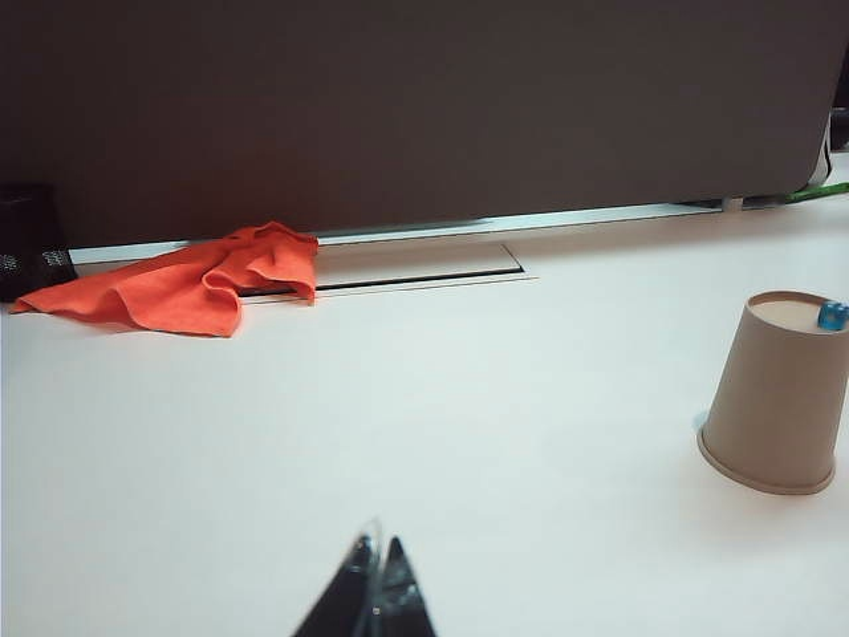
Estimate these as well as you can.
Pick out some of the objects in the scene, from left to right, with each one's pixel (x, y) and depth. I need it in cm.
- black mesh container: [33, 254]; 58.8 cm
- orange cloth: [193, 289]; 57.4 cm
- brown paper cup: [771, 426]; 31.8 cm

